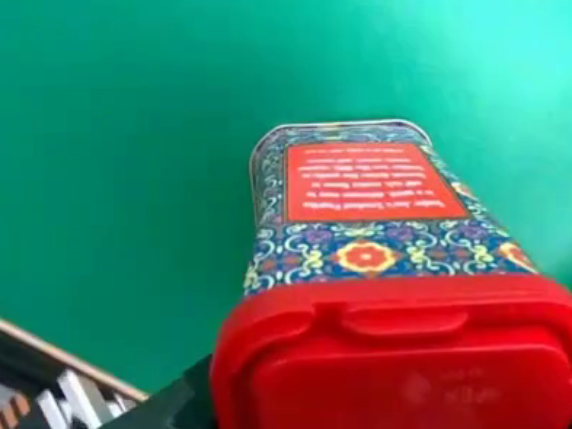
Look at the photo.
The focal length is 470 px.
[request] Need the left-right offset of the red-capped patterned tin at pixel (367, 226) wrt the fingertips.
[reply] Around 0.5 centimeters to the left.
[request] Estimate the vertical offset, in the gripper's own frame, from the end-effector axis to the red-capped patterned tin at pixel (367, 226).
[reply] Looks like 3.5 centimeters up.
